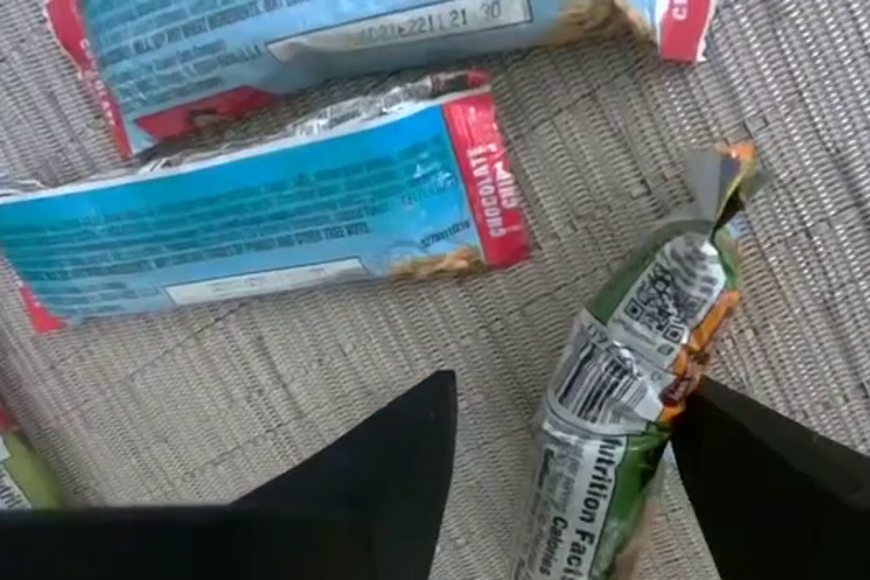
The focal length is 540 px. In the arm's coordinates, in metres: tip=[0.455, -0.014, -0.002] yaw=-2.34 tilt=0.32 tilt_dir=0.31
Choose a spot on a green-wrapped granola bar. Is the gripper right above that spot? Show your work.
Green-wrapped granola bar: pixel (630, 419)
Spot straight below the gripper: (565, 388)
Error right in the image ≈ 0.015 m
Error up in the image ≈ 0.005 m (measured parallel to the ground, though from here the point appears below the landing spot)
Image right, in the arm's axes = (cos(yaw), sin(yaw)) = (cos(-2.34), sin(-2.34)) = (-0.696, -0.718)
Image up, in the arm's axes = (-sin(yaw), cos(yaw)) = (0.718, -0.696)
Move = error right * image right + error up * image up = 0.015 * (-0.696, -0.718) + 0.005 * (0.718, -0.696) = (-0.007, -0.014) m
Target = tip + move = (0.455, -0.014) + (-0.007, -0.014) = (0.448, -0.028) m
Distance to move = sqrt((-0.007)^2 + (-0.014)^2) = 0.016 m
Lined up (within 0.02 m)? 0.016 < 0.02, so yes
